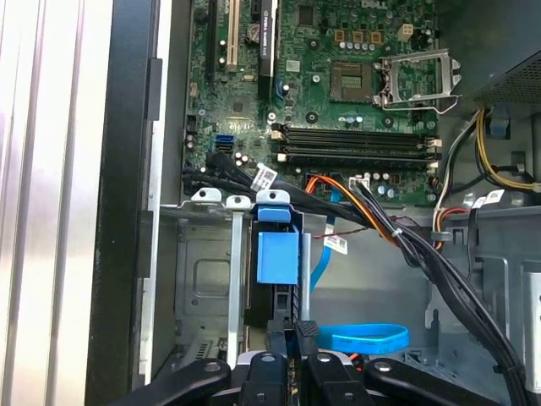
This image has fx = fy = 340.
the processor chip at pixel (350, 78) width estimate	4.0 cm
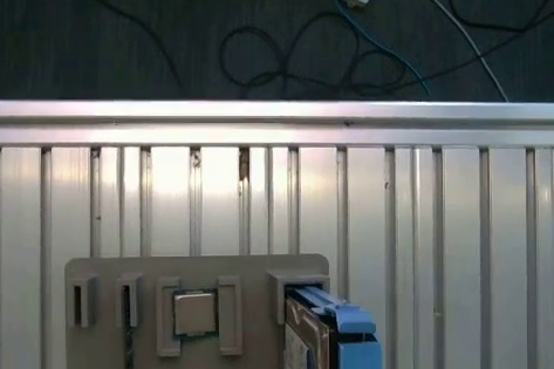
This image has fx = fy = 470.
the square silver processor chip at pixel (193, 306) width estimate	3.1 cm
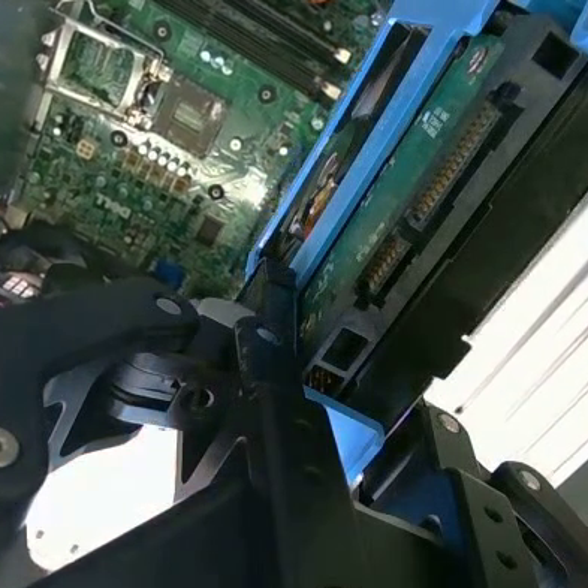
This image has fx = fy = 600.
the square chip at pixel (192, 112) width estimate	4.2 cm
